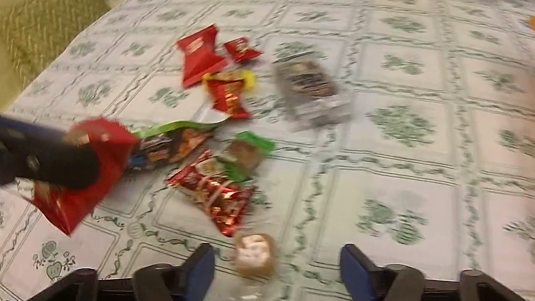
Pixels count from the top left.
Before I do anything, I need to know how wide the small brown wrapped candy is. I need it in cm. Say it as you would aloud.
two centimetres
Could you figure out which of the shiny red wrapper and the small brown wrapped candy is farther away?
the shiny red wrapper
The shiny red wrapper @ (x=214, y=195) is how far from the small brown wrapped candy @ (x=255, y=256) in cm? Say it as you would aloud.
five centimetres
